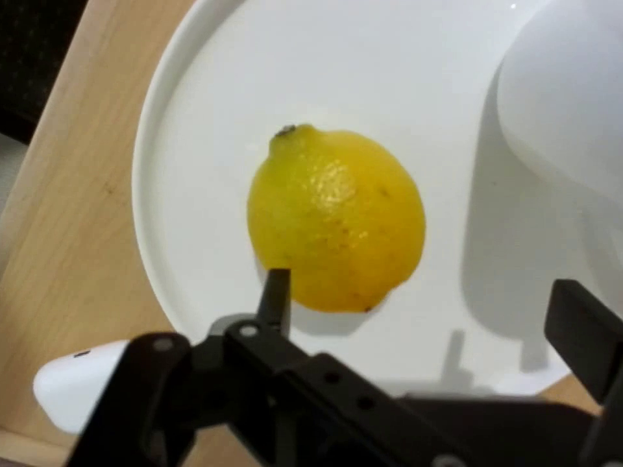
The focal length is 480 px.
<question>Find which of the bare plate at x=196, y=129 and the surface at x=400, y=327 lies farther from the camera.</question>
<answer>The surface at x=400, y=327.</answer>
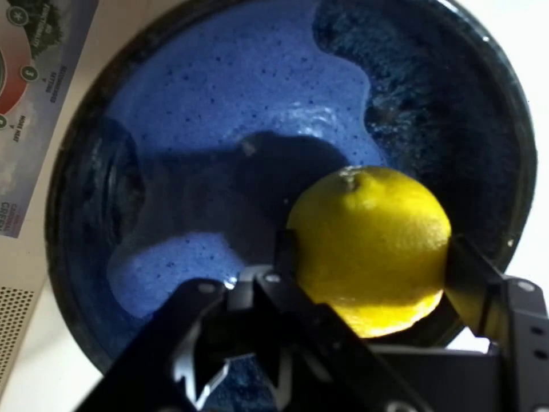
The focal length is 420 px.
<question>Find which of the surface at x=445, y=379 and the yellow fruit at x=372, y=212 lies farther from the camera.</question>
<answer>The yellow fruit at x=372, y=212.</answer>
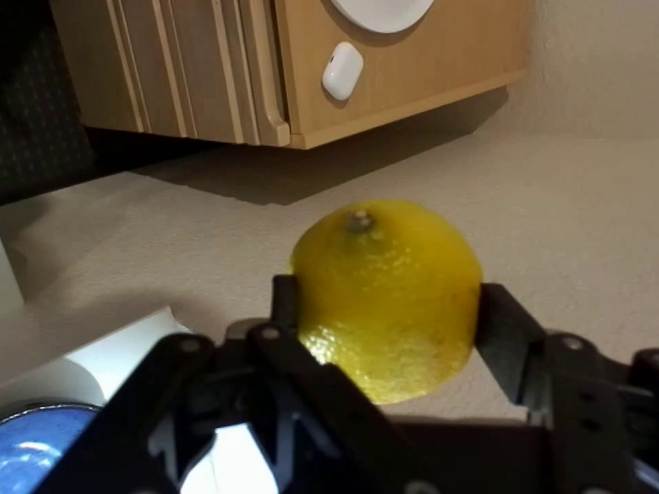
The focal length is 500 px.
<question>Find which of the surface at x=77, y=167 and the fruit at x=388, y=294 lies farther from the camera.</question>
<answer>The surface at x=77, y=167.</answer>
